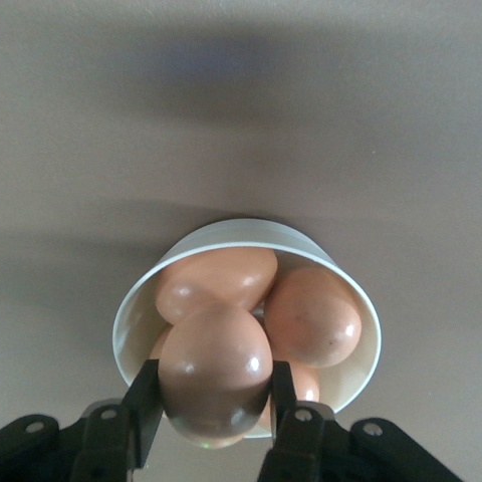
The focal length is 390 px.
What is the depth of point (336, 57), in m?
0.160
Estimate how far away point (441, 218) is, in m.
0.196
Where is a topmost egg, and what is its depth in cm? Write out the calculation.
Location: (236, 276)
Opposite edges: (155, 293), (276, 271)
Span in pixels = √((276 - 155)² + (293 - 271)²) = 123 px
Physical span ≈ 5.4 cm
Depth = focal length · physical span / span in pixels = 390 · 5.4 / 123 = 17.1 cm
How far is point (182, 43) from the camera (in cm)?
15.7
